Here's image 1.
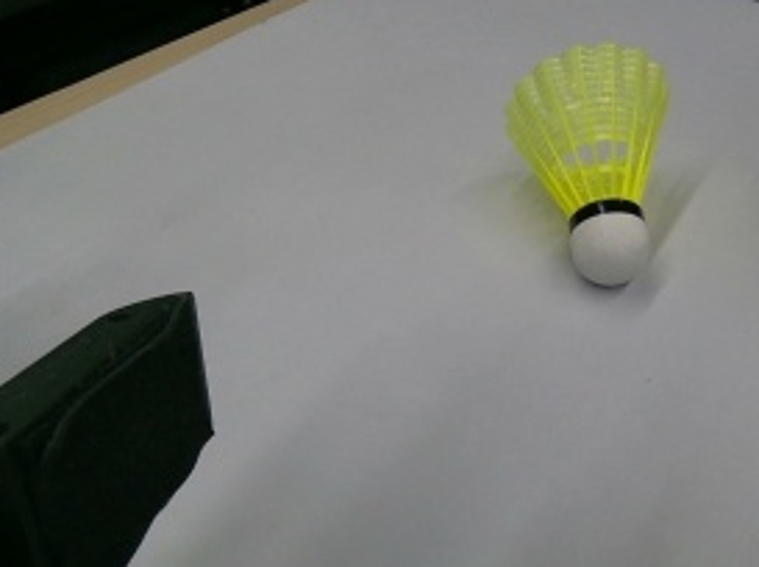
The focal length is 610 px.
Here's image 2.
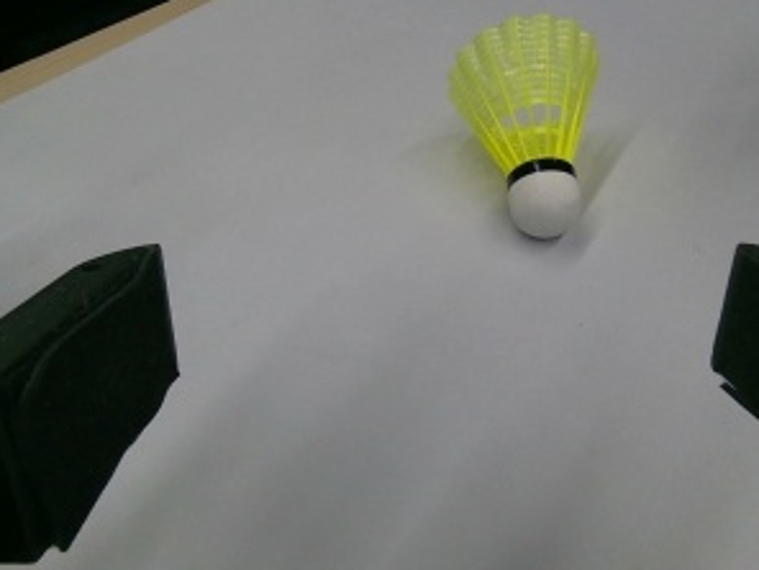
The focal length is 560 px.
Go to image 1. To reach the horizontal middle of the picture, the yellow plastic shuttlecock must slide left.
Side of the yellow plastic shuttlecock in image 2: right.
